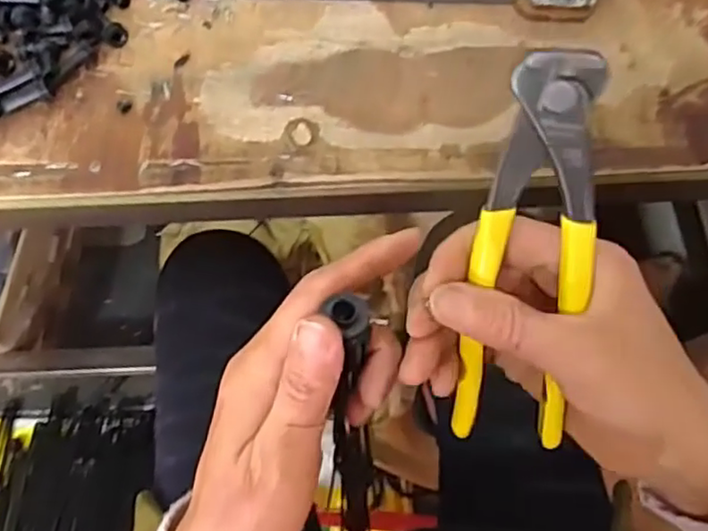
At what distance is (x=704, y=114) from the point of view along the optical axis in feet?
1.517

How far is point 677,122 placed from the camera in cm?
46.2

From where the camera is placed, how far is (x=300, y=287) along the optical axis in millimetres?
257

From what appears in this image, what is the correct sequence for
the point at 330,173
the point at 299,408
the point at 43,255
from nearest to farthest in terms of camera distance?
the point at 299,408, the point at 330,173, the point at 43,255

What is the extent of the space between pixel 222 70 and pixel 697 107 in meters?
0.345

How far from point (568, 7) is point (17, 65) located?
409mm

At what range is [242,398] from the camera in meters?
0.247

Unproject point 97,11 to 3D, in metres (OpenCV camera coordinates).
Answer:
(-0.194, -0.193, 0.475)

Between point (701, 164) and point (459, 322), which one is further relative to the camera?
point (701, 164)

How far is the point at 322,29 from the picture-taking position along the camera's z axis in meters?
0.489

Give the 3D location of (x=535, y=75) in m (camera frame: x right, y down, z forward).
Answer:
(0.061, -0.064, 0.217)

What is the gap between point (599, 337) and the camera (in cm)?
24.4

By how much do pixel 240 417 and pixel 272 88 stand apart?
294mm

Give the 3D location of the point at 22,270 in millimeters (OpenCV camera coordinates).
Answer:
(-498, 7, 955)

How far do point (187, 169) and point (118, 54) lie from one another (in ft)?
0.379

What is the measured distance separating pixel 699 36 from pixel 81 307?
0.997m

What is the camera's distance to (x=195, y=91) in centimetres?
46.8

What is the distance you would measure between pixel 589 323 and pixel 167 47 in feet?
1.237

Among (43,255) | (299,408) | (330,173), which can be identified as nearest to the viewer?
(299,408)

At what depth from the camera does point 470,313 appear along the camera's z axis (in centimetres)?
24.6

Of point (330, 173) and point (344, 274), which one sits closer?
point (344, 274)

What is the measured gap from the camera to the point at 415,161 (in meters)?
0.453
